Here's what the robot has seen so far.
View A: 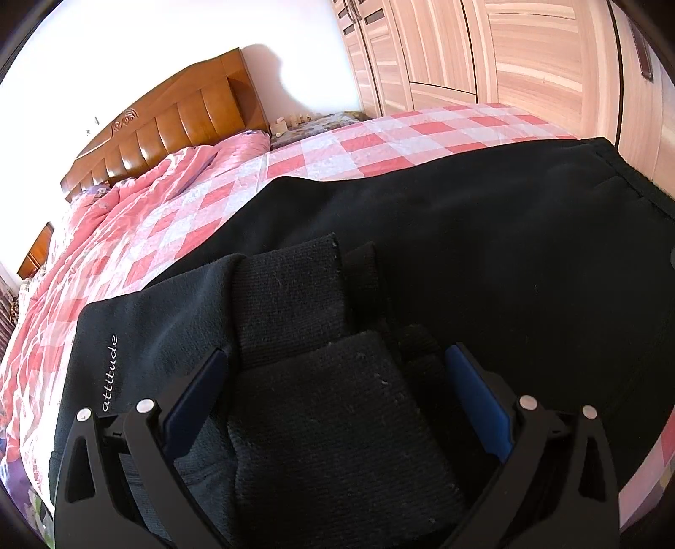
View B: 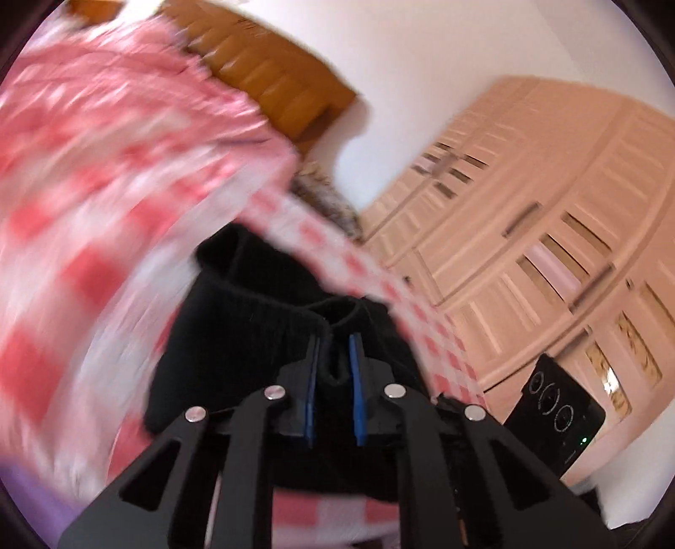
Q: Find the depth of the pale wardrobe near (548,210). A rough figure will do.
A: 27 inches
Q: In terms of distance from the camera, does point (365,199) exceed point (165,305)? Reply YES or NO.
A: YES
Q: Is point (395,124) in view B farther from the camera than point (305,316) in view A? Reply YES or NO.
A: YES
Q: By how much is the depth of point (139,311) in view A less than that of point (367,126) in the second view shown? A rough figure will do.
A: 56 inches
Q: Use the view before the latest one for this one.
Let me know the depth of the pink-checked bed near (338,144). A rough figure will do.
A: 13 inches
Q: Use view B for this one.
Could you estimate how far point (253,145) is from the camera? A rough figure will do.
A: 39 inches
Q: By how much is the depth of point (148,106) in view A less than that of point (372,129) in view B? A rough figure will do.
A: 22 inches
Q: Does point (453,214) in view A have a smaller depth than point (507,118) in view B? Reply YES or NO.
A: YES
